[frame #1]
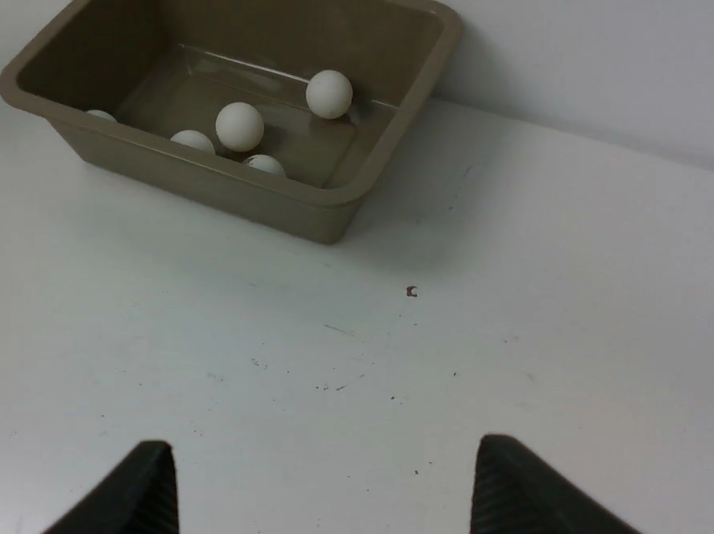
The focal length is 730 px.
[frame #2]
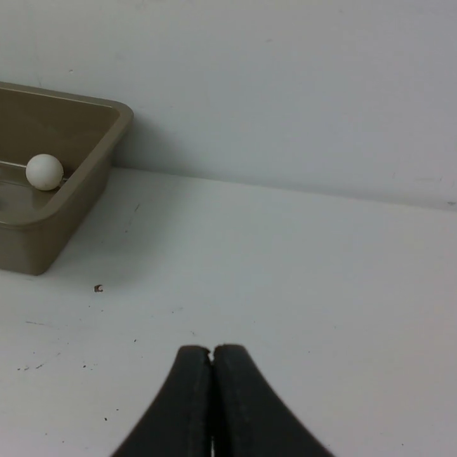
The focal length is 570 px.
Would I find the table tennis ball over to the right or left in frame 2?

left

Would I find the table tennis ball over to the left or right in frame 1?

left

